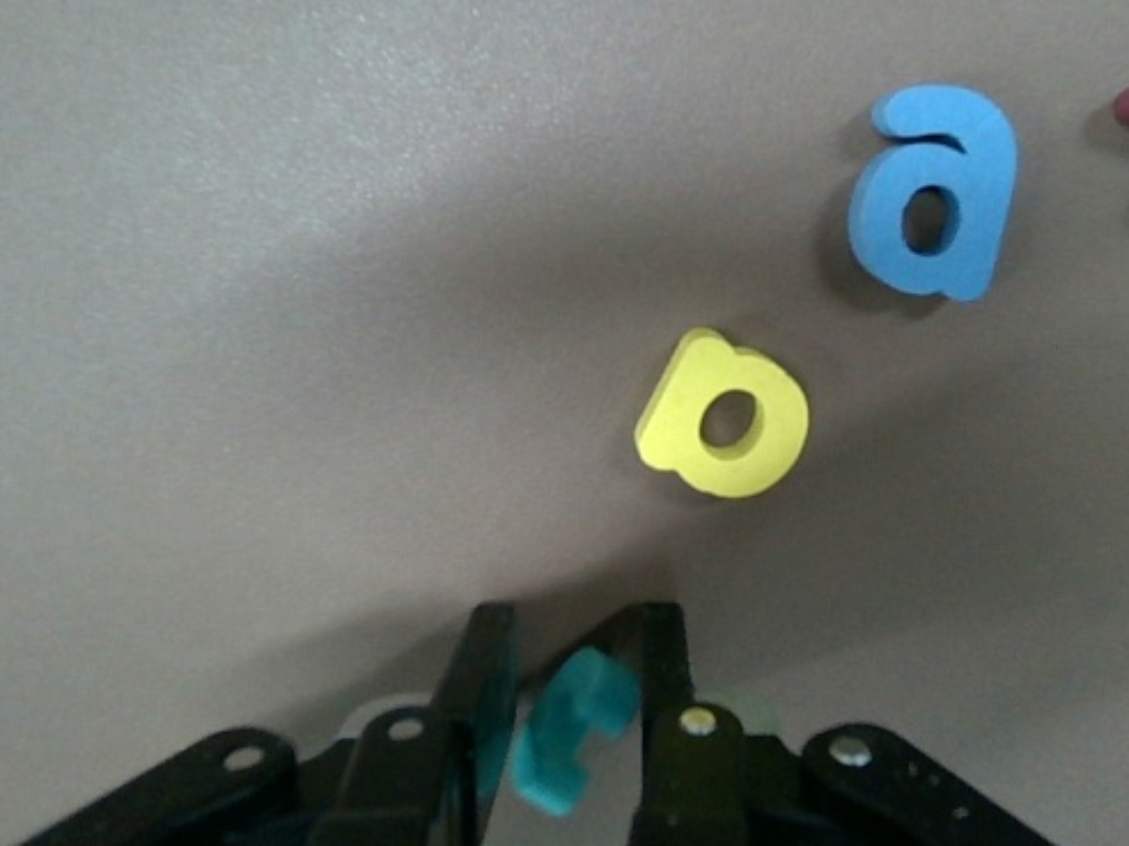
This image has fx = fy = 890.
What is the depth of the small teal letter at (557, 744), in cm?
14.1
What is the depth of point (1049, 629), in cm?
16.5
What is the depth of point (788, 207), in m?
0.15
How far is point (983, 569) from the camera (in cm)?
16.2
